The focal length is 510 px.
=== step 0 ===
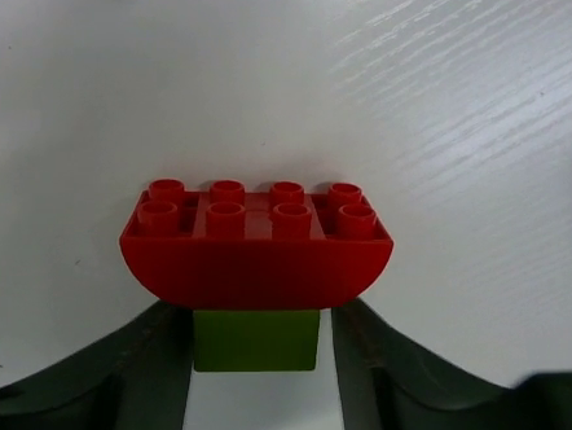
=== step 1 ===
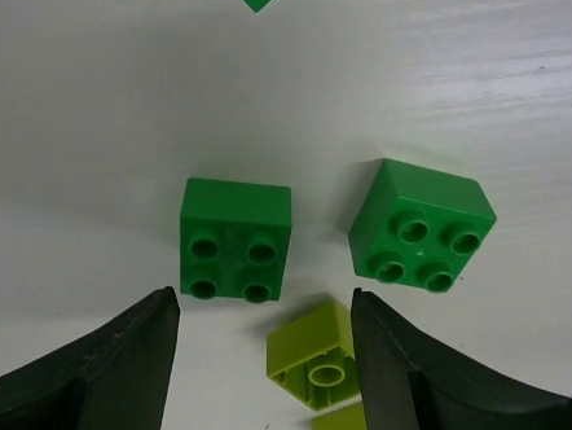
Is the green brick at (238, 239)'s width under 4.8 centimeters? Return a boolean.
true

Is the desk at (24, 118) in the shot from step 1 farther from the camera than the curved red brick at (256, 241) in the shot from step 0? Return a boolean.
true

